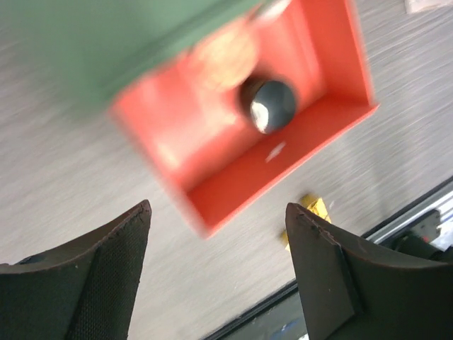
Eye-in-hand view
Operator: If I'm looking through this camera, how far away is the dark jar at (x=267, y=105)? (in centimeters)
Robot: Approximately 23.1 centimeters.
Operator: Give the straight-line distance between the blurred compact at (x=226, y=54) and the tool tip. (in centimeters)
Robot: Approximately 12.7 centimeters.
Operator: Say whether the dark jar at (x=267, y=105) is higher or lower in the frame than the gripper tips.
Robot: Higher.
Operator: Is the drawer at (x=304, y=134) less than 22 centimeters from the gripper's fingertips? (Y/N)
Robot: Y.
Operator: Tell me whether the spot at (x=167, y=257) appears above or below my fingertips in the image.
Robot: Below.
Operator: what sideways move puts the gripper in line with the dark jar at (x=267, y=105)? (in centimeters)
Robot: Right by 3.8 centimeters.
